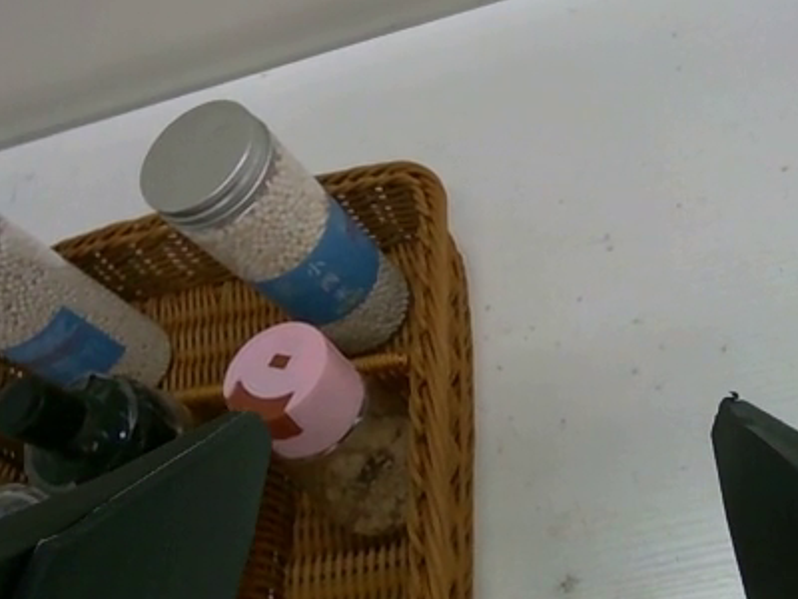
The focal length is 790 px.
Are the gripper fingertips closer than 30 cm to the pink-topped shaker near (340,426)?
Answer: yes
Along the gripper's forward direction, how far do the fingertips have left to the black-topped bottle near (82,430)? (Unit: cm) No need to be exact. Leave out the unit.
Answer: 9
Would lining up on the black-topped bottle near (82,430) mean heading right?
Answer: no
